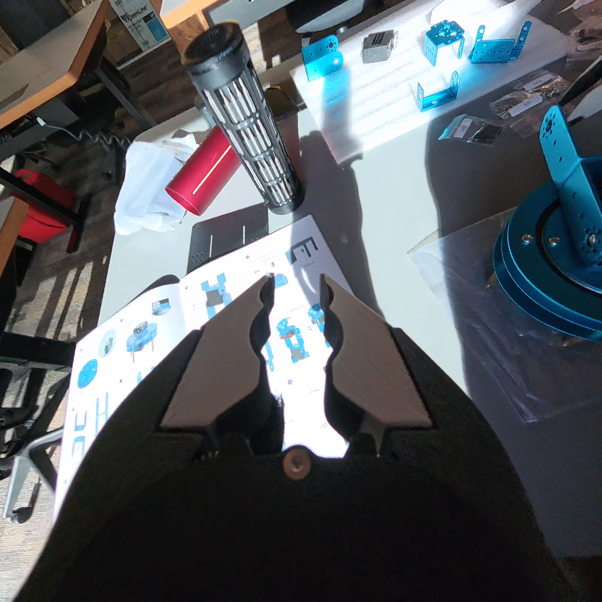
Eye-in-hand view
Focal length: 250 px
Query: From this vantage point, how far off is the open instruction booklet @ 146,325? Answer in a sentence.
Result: The estimated depth of the open instruction booklet @ 146,325 from the camera is 33 cm.
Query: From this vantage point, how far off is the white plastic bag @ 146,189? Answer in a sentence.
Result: The estimated depth of the white plastic bag @ 146,189 from the camera is 38 cm.
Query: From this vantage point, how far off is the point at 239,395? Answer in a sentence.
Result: The estimated depth of the point at 239,395 from the camera is 7 cm.
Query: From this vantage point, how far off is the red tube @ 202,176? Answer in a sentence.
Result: The estimated depth of the red tube @ 202,176 from the camera is 37 cm.
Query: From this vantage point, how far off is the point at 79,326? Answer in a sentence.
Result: The estimated depth of the point at 79,326 from the camera is 155 cm.
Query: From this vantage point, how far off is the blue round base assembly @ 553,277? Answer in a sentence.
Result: The estimated depth of the blue round base assembly @ 553,277 from the camera is 16 cm.
